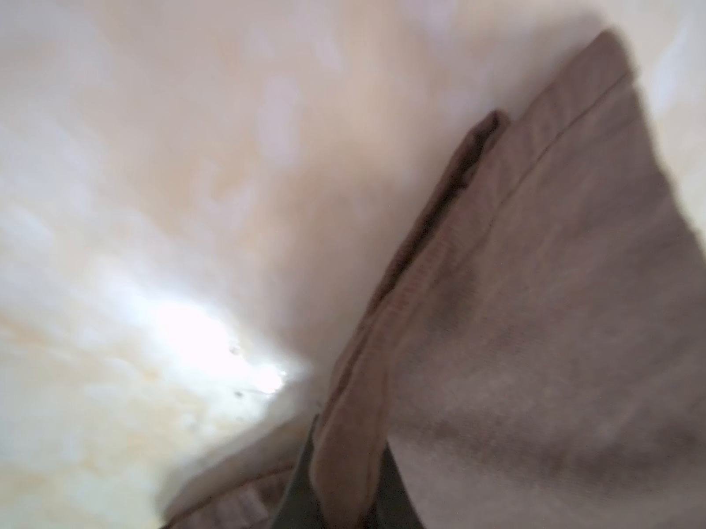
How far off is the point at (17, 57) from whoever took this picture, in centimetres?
approximately 7.9 centimetres

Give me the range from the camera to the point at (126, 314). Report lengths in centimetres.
approximately 9.8 centimetres

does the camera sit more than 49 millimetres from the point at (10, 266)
yes

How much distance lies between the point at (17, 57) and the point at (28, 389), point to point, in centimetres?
approximately 9.8 centimetres

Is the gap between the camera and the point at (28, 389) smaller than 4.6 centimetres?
no

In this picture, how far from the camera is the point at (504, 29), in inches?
approximately 3.8 inches

